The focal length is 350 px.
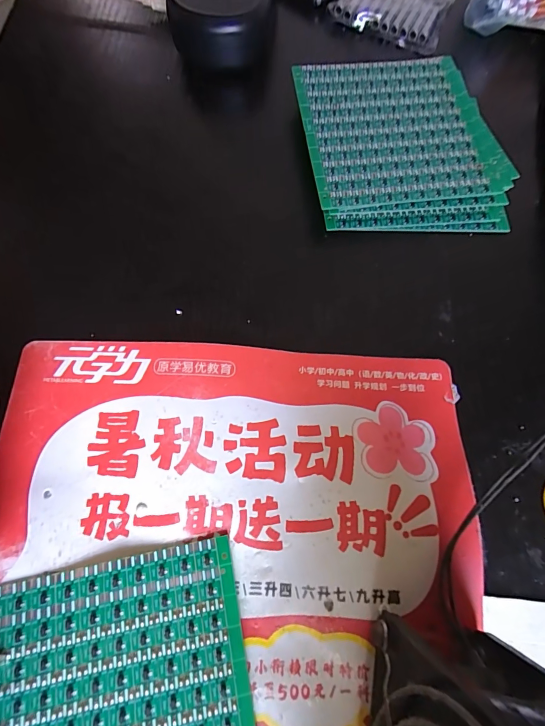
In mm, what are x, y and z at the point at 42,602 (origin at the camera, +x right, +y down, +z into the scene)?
(-83, 87, 125)

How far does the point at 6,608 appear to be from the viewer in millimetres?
124

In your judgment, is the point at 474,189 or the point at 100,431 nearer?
the point at 100,431

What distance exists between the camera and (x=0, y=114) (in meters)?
0.266

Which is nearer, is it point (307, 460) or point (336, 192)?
point (307, 460)

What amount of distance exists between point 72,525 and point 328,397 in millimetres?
116

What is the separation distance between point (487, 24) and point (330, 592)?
1.111 ft

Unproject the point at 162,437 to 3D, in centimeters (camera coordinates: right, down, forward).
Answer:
(-4.6, 3.1, 14.4)

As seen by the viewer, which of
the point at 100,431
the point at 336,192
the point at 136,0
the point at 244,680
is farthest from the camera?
the point at 136,0

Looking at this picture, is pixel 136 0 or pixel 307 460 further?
pixel 136 0

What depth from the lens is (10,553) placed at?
0.429ft

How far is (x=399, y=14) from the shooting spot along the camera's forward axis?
8.81 inches

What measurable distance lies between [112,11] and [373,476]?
322 millimetres

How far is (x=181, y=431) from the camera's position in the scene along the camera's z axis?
14.5 centimetres

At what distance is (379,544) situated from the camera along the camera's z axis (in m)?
0.134

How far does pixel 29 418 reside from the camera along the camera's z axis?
0.151 metres

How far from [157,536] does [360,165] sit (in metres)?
0.197

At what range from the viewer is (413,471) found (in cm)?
14.5

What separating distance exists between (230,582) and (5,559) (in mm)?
85

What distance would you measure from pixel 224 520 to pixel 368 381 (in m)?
0.086

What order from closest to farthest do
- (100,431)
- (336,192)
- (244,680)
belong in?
1. (244,680)
2. (100,431)
3. (336,192)

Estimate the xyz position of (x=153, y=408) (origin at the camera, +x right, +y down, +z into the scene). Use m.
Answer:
(-0.051, 0.019, 0.149)

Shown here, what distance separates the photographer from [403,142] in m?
0.183
